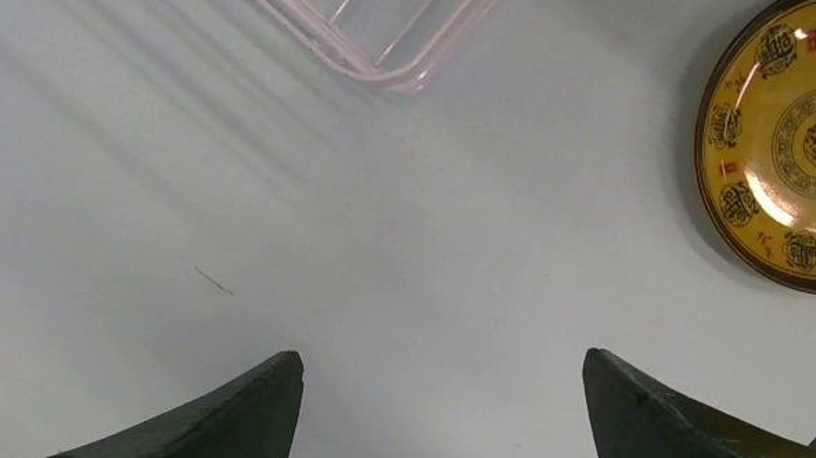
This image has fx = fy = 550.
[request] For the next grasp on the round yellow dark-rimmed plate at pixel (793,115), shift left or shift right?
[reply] Right
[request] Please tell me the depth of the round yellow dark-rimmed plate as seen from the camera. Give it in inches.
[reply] About 10.7 inches
